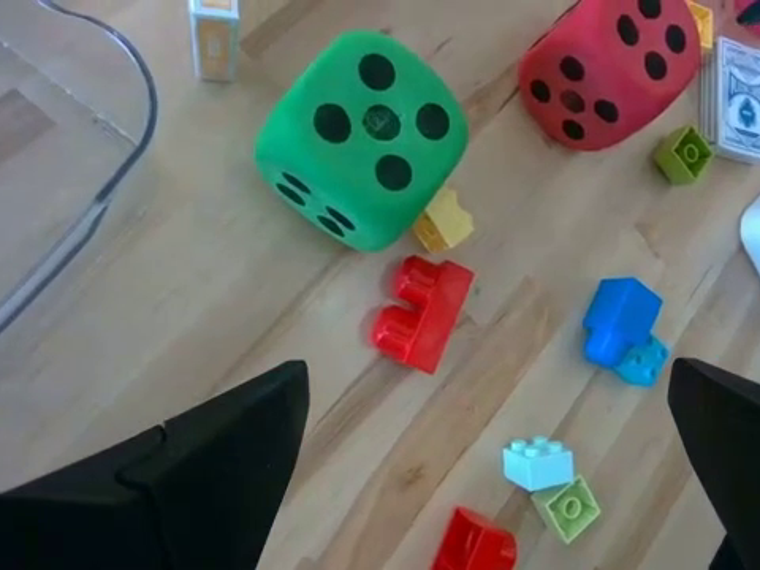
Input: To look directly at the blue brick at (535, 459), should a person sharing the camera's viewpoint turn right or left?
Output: right
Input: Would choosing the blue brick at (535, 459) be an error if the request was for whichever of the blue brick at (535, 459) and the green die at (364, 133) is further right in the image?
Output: no
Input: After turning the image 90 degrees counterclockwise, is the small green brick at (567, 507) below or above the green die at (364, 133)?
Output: above
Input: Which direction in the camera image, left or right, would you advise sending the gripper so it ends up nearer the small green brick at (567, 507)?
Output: right
